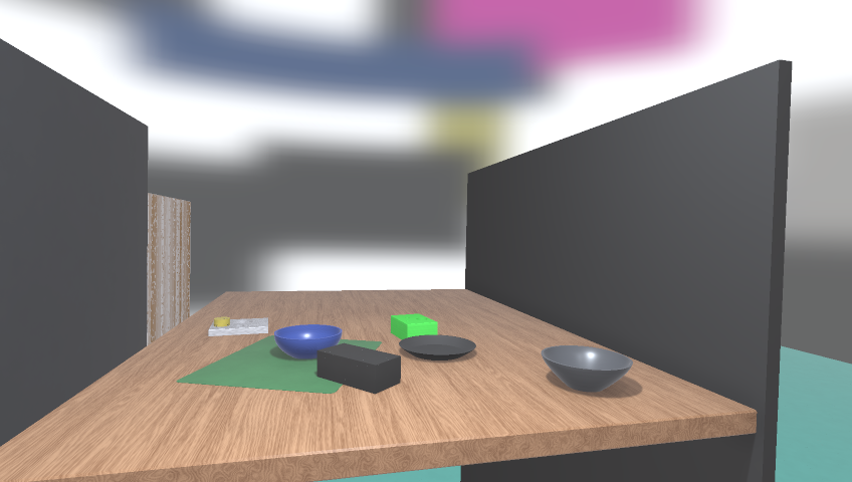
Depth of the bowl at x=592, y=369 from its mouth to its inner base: 0.037m
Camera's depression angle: 1 deg
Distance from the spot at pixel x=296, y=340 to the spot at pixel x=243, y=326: 0.254m
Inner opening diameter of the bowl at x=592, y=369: 0.115m
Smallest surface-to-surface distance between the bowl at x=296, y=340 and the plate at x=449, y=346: 0.099m
